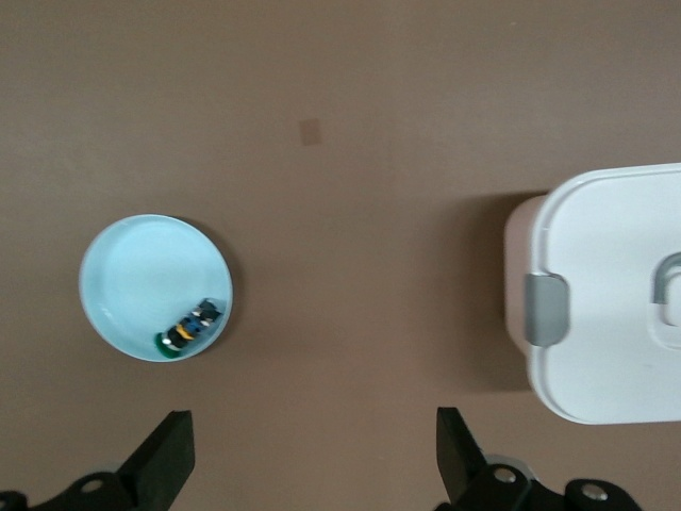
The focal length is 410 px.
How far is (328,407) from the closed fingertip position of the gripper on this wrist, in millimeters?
402

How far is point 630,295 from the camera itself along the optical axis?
36.2 cm

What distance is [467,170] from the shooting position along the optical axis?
501 mm

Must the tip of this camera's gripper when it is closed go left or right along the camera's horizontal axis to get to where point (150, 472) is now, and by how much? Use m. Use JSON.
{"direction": "left", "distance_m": 0.045}

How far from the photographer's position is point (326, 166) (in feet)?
1.643

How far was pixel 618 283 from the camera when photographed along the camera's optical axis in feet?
1.183

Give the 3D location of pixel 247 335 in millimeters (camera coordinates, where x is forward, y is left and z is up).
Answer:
(531, 124, -98)

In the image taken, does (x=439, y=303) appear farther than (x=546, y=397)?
Yes

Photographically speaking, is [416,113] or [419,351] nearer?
[416,113]

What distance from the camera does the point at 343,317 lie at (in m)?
0.527

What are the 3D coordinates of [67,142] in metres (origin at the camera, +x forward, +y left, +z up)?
(0.498, 0.337, 0.144)

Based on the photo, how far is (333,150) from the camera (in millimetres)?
498

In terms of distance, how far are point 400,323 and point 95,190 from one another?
0.416m

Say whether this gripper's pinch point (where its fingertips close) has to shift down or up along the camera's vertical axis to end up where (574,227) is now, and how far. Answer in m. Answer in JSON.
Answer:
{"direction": "up", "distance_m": 0.091}

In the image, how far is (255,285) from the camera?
1.713 ft

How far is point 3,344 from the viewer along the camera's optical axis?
1.757 feet

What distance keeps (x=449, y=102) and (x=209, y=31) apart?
0.295 m

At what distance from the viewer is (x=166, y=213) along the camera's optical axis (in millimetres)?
510

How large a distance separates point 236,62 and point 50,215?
30.0cm

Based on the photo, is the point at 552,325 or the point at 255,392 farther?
the point at 255,392

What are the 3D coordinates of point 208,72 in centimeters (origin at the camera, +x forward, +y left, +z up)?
(48.6, 16.1, 22.2)

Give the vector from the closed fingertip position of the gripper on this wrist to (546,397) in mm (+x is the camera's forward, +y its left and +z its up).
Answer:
(216, -198, -65)

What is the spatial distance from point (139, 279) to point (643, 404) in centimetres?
56.4

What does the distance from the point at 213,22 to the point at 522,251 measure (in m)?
0.430

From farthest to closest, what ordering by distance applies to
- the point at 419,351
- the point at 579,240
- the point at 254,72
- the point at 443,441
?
the point at 419,351
the point at 254,72
the point at 579,240
the point at 443,441

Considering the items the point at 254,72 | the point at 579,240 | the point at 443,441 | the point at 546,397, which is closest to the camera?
the point at 443,441

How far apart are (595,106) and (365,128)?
27.6cm
